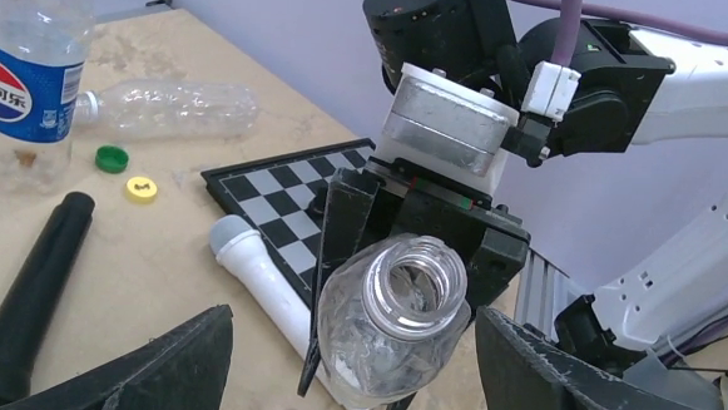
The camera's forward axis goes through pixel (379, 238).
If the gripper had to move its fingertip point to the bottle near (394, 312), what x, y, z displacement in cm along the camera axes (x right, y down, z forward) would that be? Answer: (1.3, -0.1, 0.4)
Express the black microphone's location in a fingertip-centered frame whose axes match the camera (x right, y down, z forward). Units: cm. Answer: (-23.1, 5.5, 15.8)
